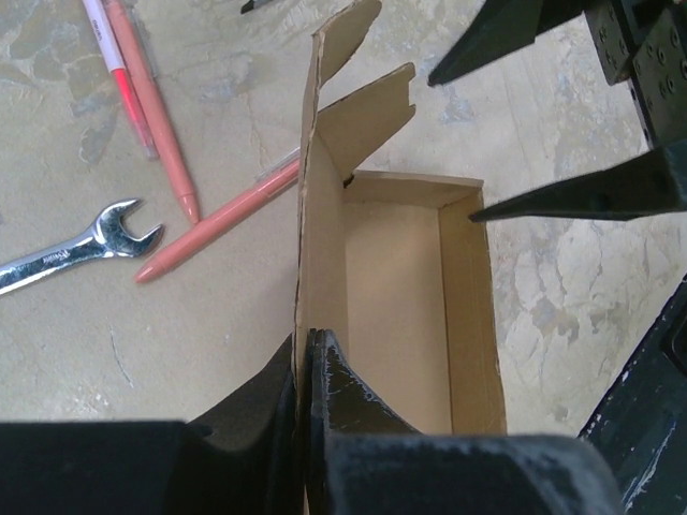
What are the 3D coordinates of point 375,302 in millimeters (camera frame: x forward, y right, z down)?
(306, 21, 29)

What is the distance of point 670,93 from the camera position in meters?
0.160

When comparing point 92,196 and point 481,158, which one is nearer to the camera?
point 92,196

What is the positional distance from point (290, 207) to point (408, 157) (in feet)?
0.313

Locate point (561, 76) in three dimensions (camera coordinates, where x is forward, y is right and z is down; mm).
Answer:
(388, 183, -152)

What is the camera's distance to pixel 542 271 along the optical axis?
0.358 metres

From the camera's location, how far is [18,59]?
24.9 cm

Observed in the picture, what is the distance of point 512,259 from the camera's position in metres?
0.349

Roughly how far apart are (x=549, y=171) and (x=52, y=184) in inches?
13.70

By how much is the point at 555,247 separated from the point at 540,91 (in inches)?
5.05

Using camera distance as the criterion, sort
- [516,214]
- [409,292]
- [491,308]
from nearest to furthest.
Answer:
[516,214]
[491,308]
[409,292]

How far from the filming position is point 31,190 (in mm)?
244

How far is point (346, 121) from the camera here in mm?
195

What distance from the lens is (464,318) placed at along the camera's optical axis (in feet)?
0.992

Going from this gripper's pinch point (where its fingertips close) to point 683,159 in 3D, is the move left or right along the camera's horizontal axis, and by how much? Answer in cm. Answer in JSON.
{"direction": "right", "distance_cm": 11.5}

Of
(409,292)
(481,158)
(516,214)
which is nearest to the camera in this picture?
(516,214)

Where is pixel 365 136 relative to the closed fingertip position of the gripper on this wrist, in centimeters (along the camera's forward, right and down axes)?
(6.9, 2.0, -8.2)

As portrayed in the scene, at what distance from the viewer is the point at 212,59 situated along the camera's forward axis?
0.940ft

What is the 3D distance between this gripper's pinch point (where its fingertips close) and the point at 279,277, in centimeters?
14.2

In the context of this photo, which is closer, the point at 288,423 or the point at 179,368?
the point at 288,423

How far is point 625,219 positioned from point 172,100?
9.72 inches

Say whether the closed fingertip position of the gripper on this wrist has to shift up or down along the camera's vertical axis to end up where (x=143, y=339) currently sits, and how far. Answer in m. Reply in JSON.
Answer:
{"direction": "down", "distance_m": 0.020}

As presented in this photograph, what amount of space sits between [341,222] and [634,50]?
0.542ft

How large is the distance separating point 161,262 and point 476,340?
0.195m

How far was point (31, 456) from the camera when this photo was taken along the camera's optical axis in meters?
0.033

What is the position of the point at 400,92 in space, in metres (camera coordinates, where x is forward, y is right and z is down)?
(0.193, 0.024, -0.069)
